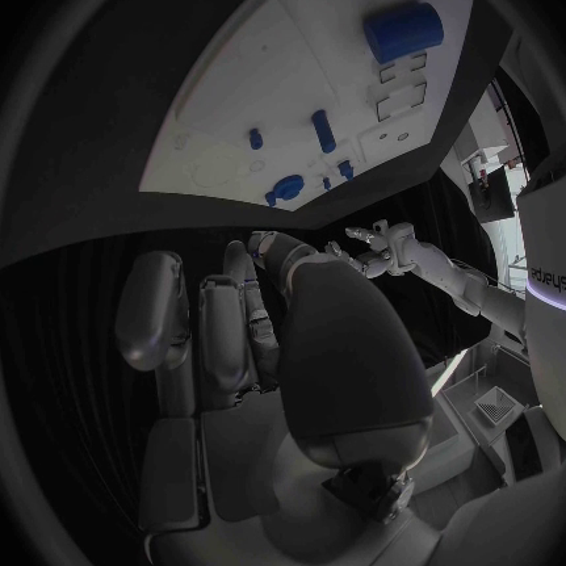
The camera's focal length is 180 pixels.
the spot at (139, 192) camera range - 0.17 m
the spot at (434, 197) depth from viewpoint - 1.01 m
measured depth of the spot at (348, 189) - 0.47 m
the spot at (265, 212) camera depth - 0.43 m
